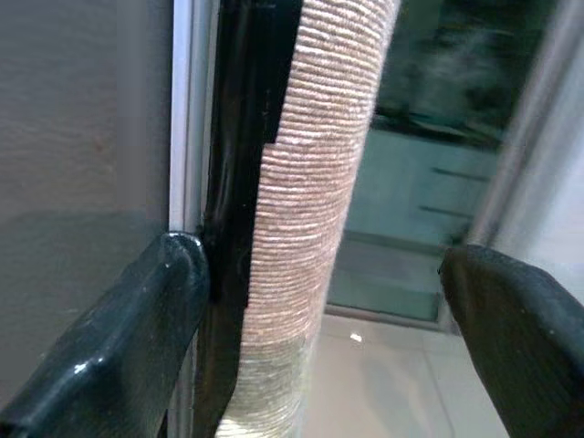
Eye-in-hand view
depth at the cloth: 3.3 inches
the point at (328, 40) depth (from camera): 2.9 inches
